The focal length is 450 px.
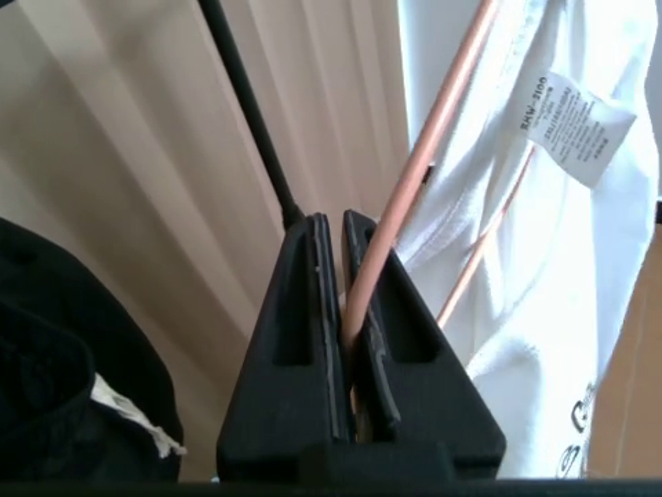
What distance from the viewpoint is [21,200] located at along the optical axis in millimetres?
565

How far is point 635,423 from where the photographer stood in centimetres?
106.4

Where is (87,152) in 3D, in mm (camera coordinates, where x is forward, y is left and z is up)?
(616, 347, 137)

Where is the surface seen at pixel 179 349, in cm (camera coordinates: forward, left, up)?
(89.0, 30.6, -20.5)

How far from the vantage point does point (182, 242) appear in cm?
80.7

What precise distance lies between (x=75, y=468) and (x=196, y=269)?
56.1cm

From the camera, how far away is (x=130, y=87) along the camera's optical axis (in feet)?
2.084

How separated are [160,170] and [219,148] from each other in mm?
129

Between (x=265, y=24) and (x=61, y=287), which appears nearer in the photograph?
(x=61, y=287)

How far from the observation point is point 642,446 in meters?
1.032

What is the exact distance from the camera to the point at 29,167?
0.561 m

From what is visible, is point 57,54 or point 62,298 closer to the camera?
point 62,298

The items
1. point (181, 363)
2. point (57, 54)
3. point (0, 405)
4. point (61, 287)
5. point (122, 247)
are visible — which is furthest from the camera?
point (181, 363)

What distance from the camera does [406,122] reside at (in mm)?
1446

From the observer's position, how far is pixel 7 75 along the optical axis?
0.503m

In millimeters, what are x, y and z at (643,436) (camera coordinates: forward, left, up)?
(1043, -694, -420)

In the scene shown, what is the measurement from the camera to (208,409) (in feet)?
3.364

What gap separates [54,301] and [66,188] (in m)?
0.281

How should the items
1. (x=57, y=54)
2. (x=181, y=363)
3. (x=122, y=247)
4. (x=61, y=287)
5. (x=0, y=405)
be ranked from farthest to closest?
(x=181, y=363) > (x=122, y=247) > (x=57, y=54) > (x=61, y=287) > (x=0, y=405)

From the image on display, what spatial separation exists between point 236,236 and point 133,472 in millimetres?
569

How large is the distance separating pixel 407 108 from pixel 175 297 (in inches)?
38.06

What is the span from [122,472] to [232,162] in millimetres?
587
